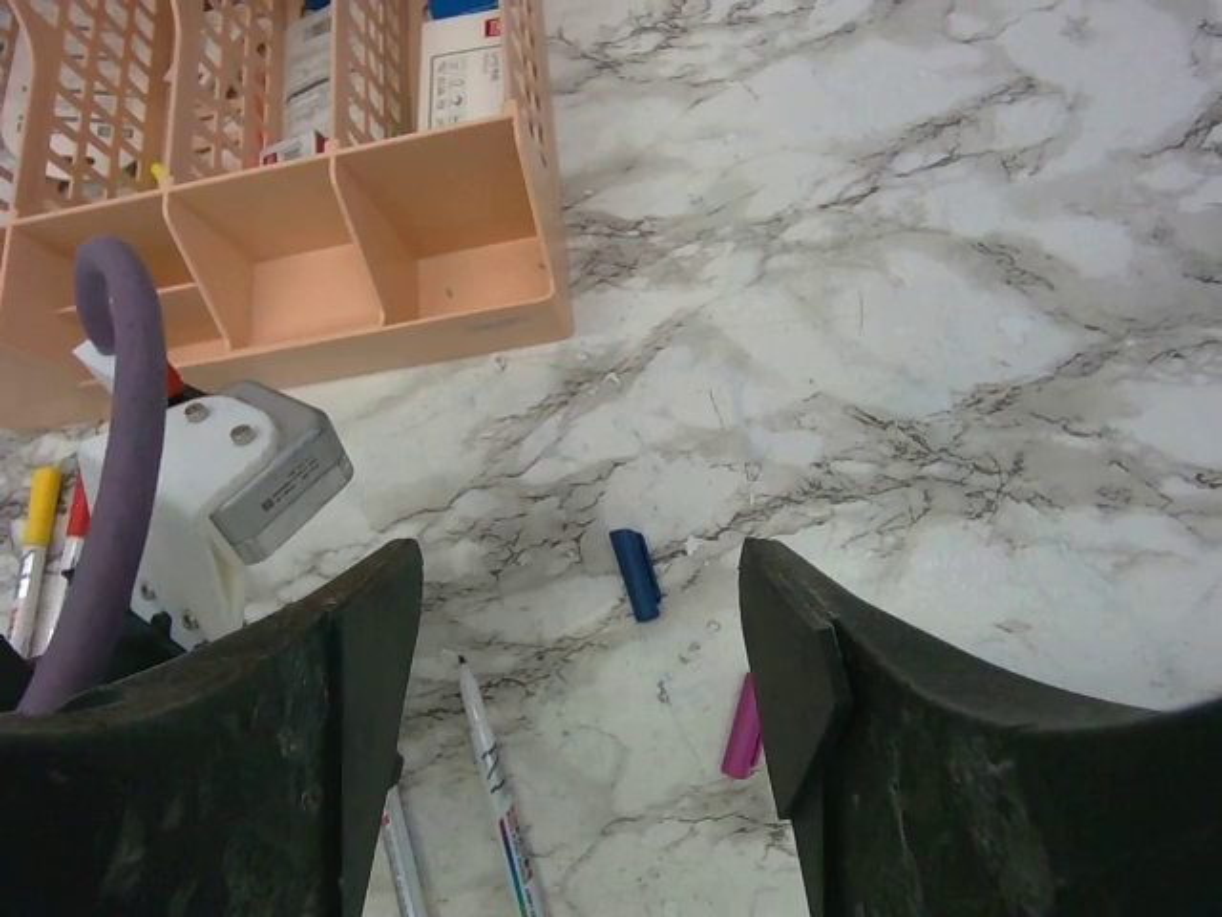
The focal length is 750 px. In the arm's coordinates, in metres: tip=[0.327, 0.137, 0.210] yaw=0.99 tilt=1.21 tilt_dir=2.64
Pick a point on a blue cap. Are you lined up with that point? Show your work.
Blue cap: at (631, 545)
Where the gripper would land if lowered vertically: (681, 641)
Offset right in the picture ≈ -0.020 m
Offset up in the picture ≈ 0.041 m
Picture right, in the arm's axes = (cos(yaw), sin(yaw)) = (cos(0.99), sin(0.99)) = (0.549, 0.836)
Picture up, in the arm's axes = (-sin(yaw), cos(yaw)) = (-0.836, 0.549)
Move = offset right × picture right + offset up × picture up = -0.020 × (0.549, 0.836) + 0.041 × (-0.836, 0.549) = (-0.045, 0.006) m
Target = tip + move = (0.327, 0.137) + (-0.045, 0.006) = (0.282, 0.143) m
Distance to move = √((-0.045)² + 0.006²) = 0.045 m
Lined up (within 0.02 m)? 0.045 ≥ 0.02, so no
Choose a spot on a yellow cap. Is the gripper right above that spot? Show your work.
Yellow cap: at (44, 491)
Where the gripper would land if lowered vertically: (681, 641)
Offset right in the picture ≈ -0.332 m
Offset up in the picture ≈ 0.083 m
Picture right, in the arm's axes = (cos(yaw), sin(yaw)) = (cos(0.99), sin(0.99)) = (0.549, 0.836)
Picture up, in the arm's axes = (-sin(yaw), cos(yaw)) = (-0.836, 0.549)
Move = offset right × picture right + offset up × picture up = -0.332 × (0.549, 0.836) + 0.083 × (-0.836, 0.549) = (-0.252, -0.232) m
Target = tip + move = (0.327, 0.137) + (-0.252, -0.232) = (0.075, -0.095) m
Distance to move = √((-0.252)² + (-0.232)²) = 0.343 m
Lined up (within 0.02 m)? 0.343 ≥ 0.02, so no
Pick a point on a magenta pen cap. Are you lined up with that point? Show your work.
Magenta pen cap: at (745, 746)
Where the gripper would land if lowered vertically: (681, 641)
Offset right in the picture ≈ 0.025 m
Offset up in the picture ≈ -0.043 m
Picture right, in the arm's axes = (cos(yaw), sin(yaw)) = (cos(0.99), sin(0.99)) = (0.549, 0.836)
Picture up, in the arm's axes = (-sin(yaw), cos(yaw)) = (-0.836, 0.549)
Move = offset right × picture right + offset up × picture up = 0.025 × (0.549, 0.836) + (-0.043) × (-0.836, 0.549) = (0.050, -0.003) m
Target = tip + move = (0.327, 0.137) + (0.050, -0.003) = (0.377, 0.134) m
Distance to move = √(0.050² + (-0.003)²) = 0.050 m
Lined up (within 0.02 m)? 0.050 ≥ 0.02, so no
